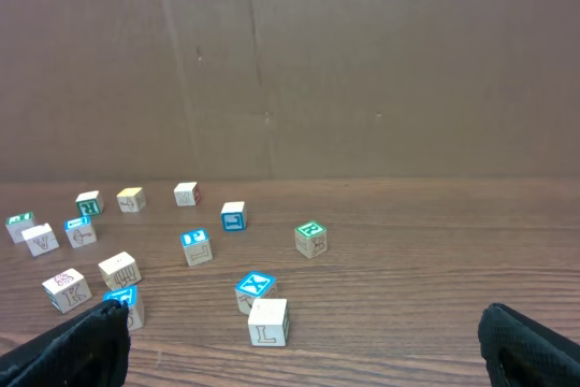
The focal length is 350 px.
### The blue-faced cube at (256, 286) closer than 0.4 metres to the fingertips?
yes

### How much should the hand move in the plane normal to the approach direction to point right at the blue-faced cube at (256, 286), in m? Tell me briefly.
Move 0.057 metres left and 0.152 metres down.

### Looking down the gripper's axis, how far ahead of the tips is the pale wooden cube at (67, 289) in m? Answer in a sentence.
To be level with the pale wooden cube at (67, 289), the gripper must still advance 0.211 metres.

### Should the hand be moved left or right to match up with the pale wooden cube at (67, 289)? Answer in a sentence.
The lateral correction needed for the pale wooden cube at (67, 289) is to the left.

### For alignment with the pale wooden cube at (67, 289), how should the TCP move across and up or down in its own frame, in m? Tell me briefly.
Go 0.258 metres left and 0.171 metres down.

